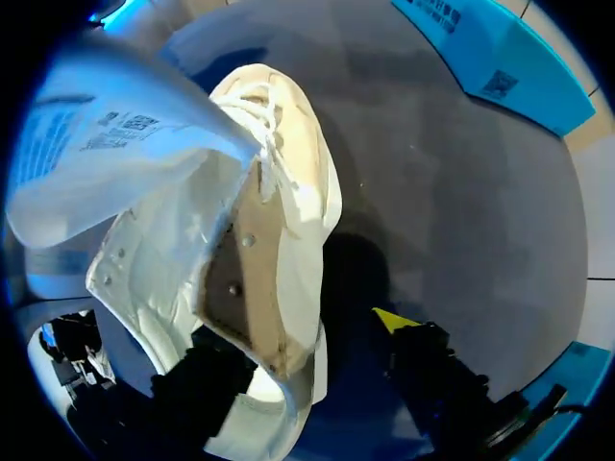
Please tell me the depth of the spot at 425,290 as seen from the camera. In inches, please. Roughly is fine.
6
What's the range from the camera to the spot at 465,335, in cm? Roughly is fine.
13
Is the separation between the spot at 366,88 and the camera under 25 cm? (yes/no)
yes
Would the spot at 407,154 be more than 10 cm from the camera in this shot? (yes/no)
yes
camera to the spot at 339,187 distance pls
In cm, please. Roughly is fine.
15
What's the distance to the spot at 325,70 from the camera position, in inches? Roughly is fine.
7
